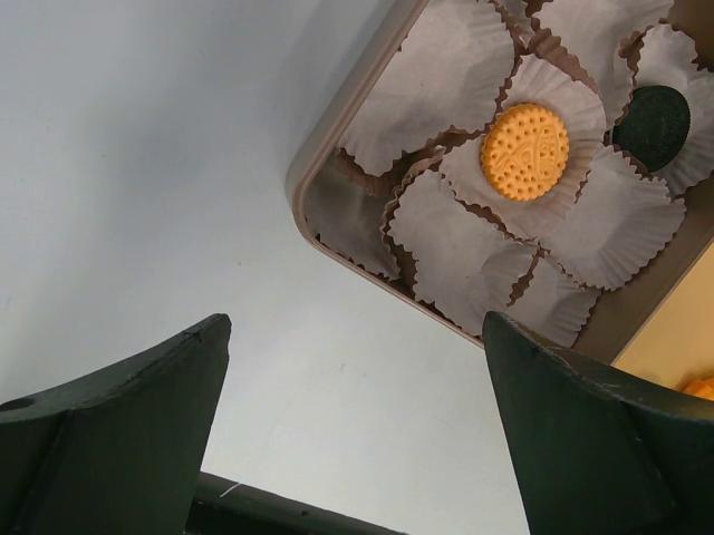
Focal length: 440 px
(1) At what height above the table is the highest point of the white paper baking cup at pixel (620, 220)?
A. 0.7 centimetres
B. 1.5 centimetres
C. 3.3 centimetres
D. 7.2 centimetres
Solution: C
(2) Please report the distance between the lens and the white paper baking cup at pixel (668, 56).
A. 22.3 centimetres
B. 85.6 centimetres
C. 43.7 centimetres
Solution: A
